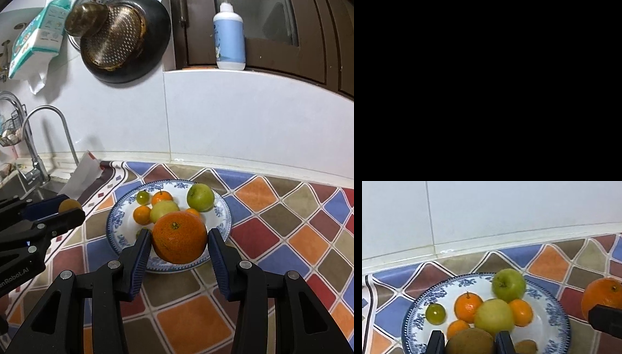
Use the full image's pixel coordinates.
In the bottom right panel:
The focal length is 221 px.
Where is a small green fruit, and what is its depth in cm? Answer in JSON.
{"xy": [434, 313], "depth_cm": 28.4}
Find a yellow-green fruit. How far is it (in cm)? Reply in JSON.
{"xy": [493, 317], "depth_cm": 24.5}
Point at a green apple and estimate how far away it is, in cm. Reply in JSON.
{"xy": [508, 284], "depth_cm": 30.1}
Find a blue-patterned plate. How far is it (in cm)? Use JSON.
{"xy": [558, 324], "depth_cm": 27.0}
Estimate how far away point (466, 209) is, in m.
0.344
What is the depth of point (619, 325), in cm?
11.3
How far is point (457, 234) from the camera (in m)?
0.364
